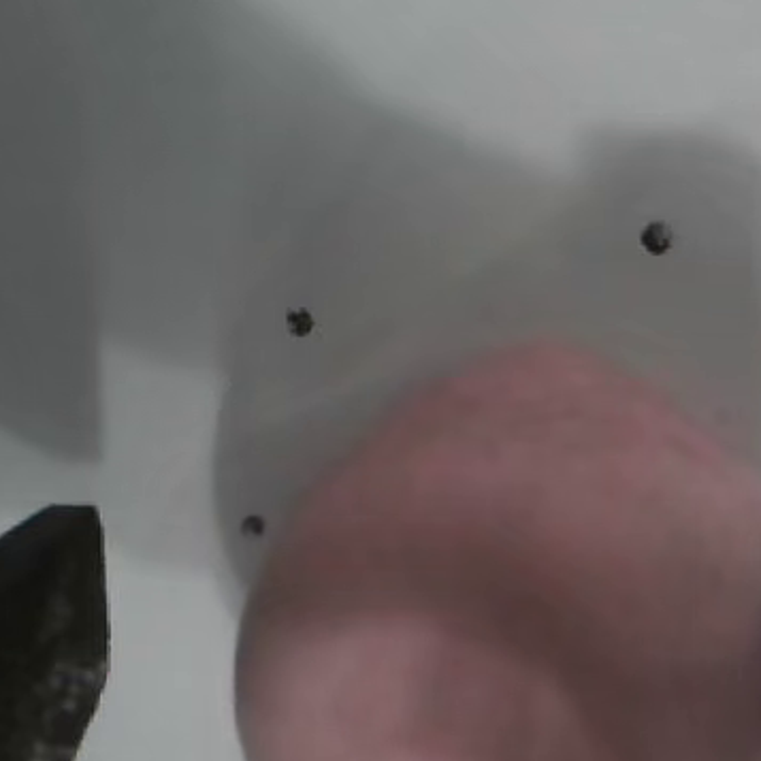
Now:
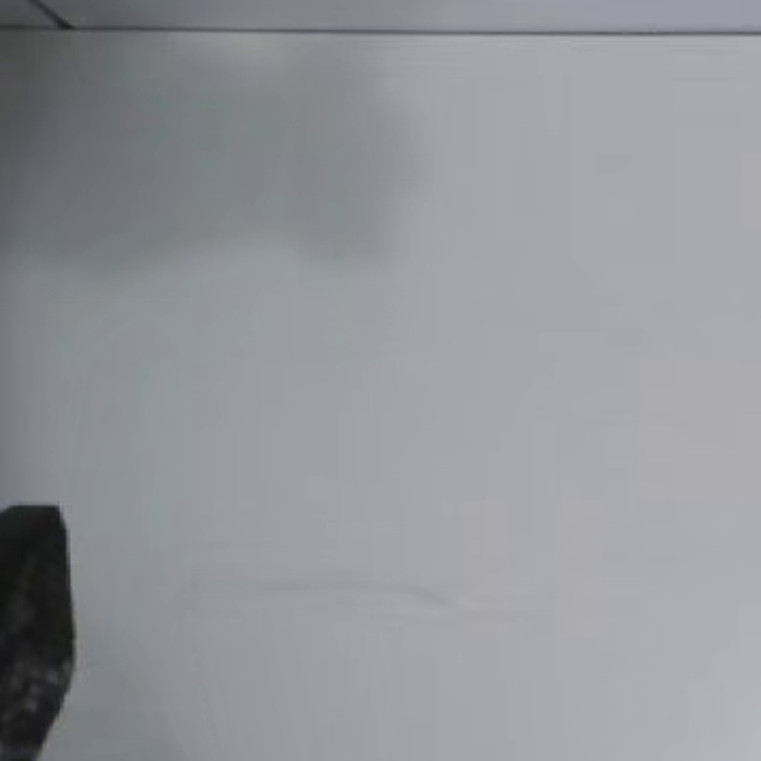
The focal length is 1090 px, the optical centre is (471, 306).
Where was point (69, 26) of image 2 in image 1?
out of view
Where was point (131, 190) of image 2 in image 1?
out of view
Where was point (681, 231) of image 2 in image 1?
out of view
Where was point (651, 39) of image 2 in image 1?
out of view
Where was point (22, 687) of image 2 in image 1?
on the gripper
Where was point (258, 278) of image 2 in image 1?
out of view
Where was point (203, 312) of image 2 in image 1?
out of view
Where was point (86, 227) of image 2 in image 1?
out of view
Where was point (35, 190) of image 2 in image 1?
out of view
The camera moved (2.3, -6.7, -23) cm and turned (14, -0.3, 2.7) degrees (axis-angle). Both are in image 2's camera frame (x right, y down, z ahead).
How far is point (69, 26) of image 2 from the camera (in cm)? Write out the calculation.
Match in image 1: out of view, so can't triangulate
Estimated depth ≈ 38.9 cm
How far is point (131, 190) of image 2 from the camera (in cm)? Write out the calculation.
Match in image 1: out of view, so can't triangulate
Estimated depth ≈ 37.6 cm
